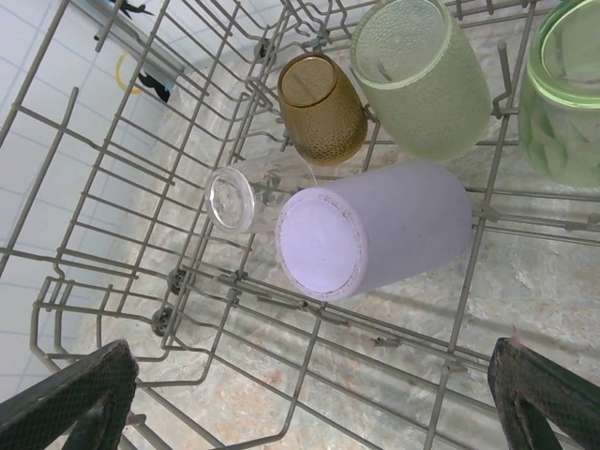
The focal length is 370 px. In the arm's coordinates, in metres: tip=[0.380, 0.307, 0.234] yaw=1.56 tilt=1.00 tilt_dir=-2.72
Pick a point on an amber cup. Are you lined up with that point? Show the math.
Amber cup: pixel (323, 116)
Where the gripper would land if it went straight down: (479, 377)
Gap right in the image ≈ -0.060 m
Gap up in the image ≈ 0.187 m
Image right, in the arm's axes = (cos(yaw), sin(yaw)) = (cos(1.56), sin(1.56)) = (0.011, 1.000)
Image up, in the arm's axes = (-sin(yaw), cos(yaw)) = (-1.000, 0.011)
Move = gap right × image right + gap up × image up = -0.060 × (0.011, 1.000) + 0.187 × (-1.000, 0.011) = (-0.188, -0.058) m
Goal = tip + move = (0.380, 0.307) + (-0.188, -0.058) = (0.192, 0.249) m
Length of the move = √((-0.188)² + (-0.058)²) = 0.197 m
Lined up (within 0.02 m)? 0.197 ≥ 0.02, so no
